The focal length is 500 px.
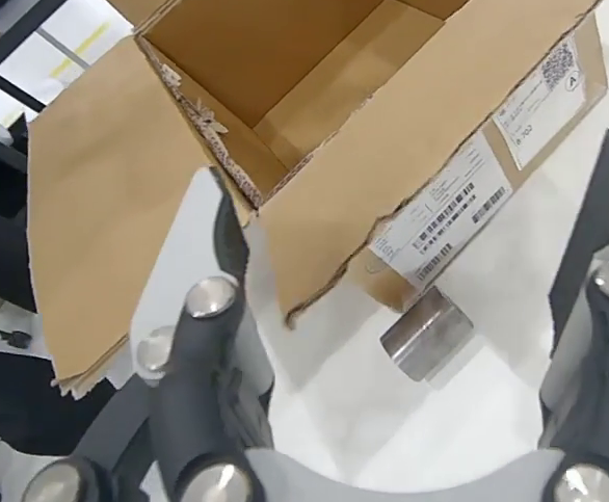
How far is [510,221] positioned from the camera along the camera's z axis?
1.130ft

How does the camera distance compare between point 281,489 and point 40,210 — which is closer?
point 281,489

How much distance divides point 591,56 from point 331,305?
268mm

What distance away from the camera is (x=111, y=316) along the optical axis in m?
0.262

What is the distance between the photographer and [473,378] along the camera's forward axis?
32.8 cm

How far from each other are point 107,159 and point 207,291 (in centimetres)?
27.6

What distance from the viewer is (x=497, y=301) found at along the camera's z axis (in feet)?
1.095

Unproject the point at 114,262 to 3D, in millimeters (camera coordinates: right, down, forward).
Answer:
(-90, 5, 282)

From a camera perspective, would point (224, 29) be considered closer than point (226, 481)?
No

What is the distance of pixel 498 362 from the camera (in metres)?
0.321

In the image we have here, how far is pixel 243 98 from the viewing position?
0.526 meters

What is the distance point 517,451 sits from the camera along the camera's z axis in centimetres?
29.8

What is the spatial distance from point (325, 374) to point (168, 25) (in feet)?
1.046

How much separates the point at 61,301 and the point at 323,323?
0.602 feet

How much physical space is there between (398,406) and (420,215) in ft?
0.430

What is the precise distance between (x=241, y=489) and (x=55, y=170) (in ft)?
1.155

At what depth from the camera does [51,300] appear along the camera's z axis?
11.68 inches

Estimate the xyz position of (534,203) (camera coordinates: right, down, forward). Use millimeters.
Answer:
(160, -26, 338)

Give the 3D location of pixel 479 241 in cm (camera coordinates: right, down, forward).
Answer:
(12.3, 0.0, 35.5)

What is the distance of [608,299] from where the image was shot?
0.074m

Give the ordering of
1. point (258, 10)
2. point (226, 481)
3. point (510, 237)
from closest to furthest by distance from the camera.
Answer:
point (226, 481) < point (510, 237) < point (258, 10)

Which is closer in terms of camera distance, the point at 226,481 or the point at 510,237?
the point at 226,481

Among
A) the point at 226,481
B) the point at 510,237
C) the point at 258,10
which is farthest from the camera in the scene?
the point at 258,10
